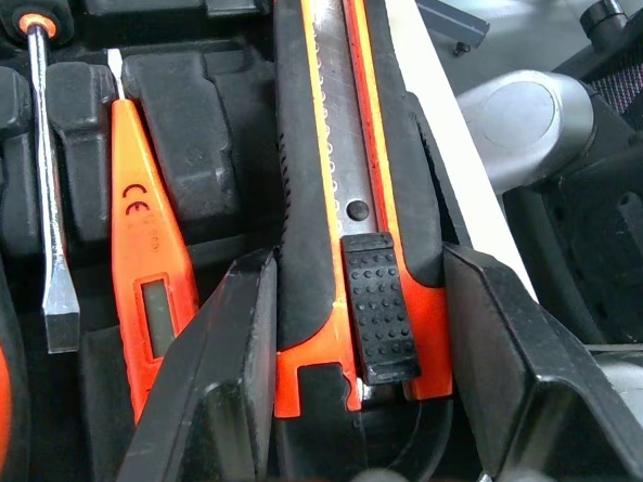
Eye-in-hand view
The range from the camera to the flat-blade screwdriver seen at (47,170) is 10.3 centimetres.
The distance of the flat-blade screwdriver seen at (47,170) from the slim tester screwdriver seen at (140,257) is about 3.4 centimetres.
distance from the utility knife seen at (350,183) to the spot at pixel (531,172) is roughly 26.1 centimetres
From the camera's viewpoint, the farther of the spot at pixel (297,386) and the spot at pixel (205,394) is the spot at pixel (297,386).
